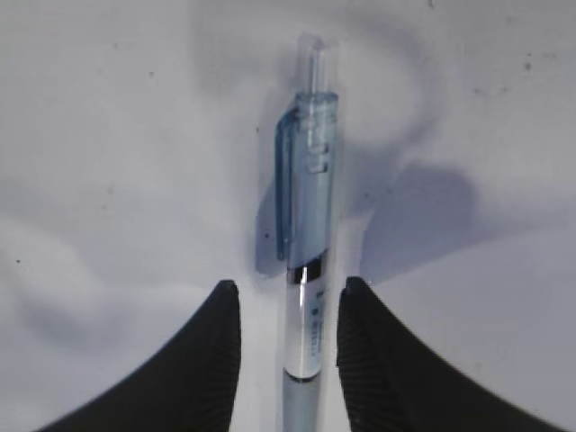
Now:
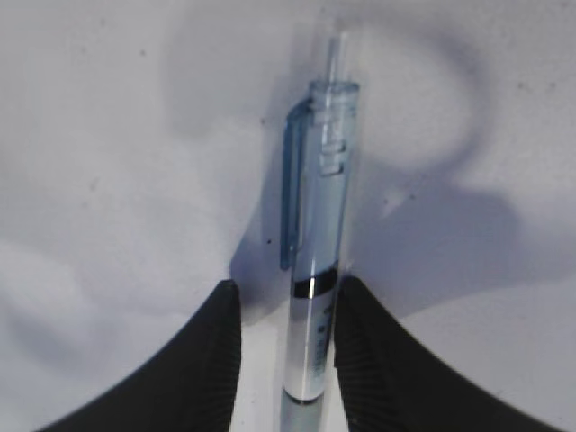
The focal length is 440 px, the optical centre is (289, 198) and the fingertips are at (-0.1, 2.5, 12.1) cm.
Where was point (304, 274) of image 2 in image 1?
[298, 261]
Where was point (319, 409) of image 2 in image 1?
[317, 386]
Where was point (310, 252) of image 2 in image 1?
[303, 241]
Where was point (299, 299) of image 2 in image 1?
[294, 285]
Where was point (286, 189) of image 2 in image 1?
[279, 187]
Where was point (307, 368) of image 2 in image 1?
[304, 348]
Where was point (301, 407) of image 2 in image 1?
[300, 385]
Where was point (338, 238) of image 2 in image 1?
[327, 229]
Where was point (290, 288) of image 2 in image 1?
[286, 276]
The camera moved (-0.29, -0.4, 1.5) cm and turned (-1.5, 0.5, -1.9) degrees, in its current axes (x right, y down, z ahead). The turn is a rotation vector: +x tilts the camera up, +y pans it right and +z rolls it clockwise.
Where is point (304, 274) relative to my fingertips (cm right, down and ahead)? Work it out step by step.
In image 1: (298, 261)
Lens distortion: small
With the camera's turn undone = (298, 261) rotated by (1.5, -0.5, 1.9) degrees = (292, 249)
Parallax in y = 249 - 274 = -25 px
Pixels from centre = 249 - 198 = 51 px
Depth = (focal length * move down - pixels from centre * move ahead) / parallax = (440 * (-0.4) - 51 * 1.5) / (-25) = (-176 - 76.5) / (-25) = -252.5 / (-25) = 10.1 cm
Right of the camera = (x - centre x) * depth / focal length = (304 - 289) * 10.1 / 440 = 0.3 cm
Down from the camera = (y - centre y) * depth / focal length = (274 - 198) * 10.1 / 440 = 1.7 cm
Offset = (right, down, depth) - fingertips = (0.3, 1.7, 10.1) - (-0.1, 2.5, 12.1) = (0.4, -0.8, -2.0) cm
Is that point where the fingertips would close? maybe
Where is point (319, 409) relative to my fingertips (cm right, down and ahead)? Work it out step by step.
In image 1: (317, 386)
Lens distortion: small
With the camera's turn undone = (317, 386) rotated by (1.5, -0.5, 1.9) degrees = (307, 373)
Parallax in y = 373 - 409 = -36 px
Pixels from centre = 373 - 198 = 175 px
Depth = (focal length * move down - pixels from centre * move ahead) / parallax = (440 * (-0.4) - 175 * 1.5) / (-36) = (-176 - 262.5) / (-36) = -438.5 / (-36) = 12.2 cm
Right of the camera = (x - centre x) * depth / focal length = (319 - 289) * 12.2 / 440 = 0.8 cm
Down from the camera = (y - centre y) * depth / focal length = (409 - 198) * 12.2 / 440 = 5.9 cm
Offset = (right, down, depth) - fingertips = (0.8, 5.9, 12.2) - (-0.1, 2.5, 12.1) = (0.9, 3.4, 0.1) cm
Is that point where the fingertips would close? no
